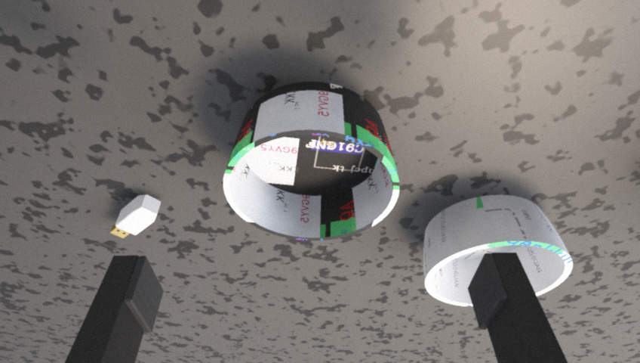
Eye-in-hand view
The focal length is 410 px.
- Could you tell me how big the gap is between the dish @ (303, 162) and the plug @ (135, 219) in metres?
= 0.061
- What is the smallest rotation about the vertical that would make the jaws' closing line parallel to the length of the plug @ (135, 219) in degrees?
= 44
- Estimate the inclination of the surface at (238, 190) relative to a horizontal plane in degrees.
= 86
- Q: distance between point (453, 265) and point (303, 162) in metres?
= 0.132
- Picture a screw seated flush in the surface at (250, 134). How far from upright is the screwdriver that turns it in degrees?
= 86
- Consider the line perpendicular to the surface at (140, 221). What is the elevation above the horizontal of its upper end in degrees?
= 90
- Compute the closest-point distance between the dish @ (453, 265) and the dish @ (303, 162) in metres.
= 0.049
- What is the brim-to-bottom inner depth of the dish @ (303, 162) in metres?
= 0.024
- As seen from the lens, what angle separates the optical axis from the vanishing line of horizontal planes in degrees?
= 40
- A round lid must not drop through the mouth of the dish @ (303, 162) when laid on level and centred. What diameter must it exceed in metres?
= 0.067
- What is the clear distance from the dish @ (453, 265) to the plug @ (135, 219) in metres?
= 0.147
